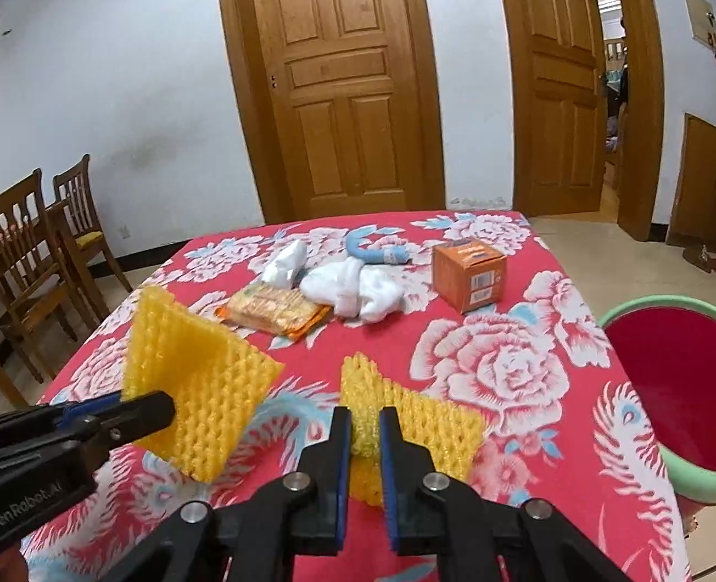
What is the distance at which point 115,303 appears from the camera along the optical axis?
1.681 metres

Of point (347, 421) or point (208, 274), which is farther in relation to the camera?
point (208, 274)

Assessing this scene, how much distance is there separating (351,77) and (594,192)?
168.1cm

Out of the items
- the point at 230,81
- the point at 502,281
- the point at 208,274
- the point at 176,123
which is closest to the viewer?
the point at 502,281

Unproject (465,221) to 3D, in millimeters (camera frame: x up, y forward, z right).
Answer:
(96, 432, 144)

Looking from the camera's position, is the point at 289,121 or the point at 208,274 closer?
the point at 208,274

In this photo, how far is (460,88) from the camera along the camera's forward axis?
130.2 cm

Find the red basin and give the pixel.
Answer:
(691, 390)

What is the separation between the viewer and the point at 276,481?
0.072 metres

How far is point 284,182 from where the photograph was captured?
1.845m

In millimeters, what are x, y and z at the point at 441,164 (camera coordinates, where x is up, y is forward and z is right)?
(619, 1524, 399)

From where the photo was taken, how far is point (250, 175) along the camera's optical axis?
1666 mm

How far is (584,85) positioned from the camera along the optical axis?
141.6 centimetres

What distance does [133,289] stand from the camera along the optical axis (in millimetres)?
1788

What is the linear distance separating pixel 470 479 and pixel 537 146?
6.489ft

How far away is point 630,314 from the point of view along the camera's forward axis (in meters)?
0.281

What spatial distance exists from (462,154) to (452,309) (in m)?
1.450

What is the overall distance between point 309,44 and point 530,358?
6.123 feet
